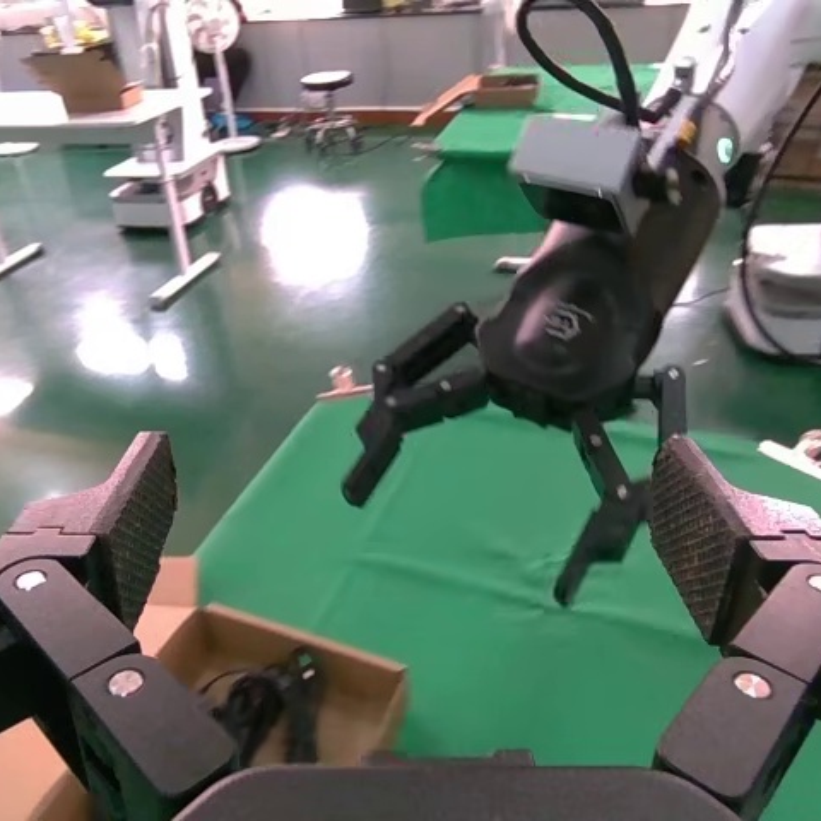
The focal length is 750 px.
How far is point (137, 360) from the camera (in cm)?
282.5
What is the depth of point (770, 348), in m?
2.442
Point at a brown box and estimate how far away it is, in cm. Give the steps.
Position in the image: (81, 76)
Edges: (81, 52), (87, 113)
Span in pixels = √((87 − 81)² + (113 − 52)²) = 61 px
Physical span ≈ 22.2 cm
Depth = focal length × physical span ÷ span in pixels = 750 × 22.2 ÷ 61 = 273.0 cm
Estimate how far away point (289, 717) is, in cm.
55.7
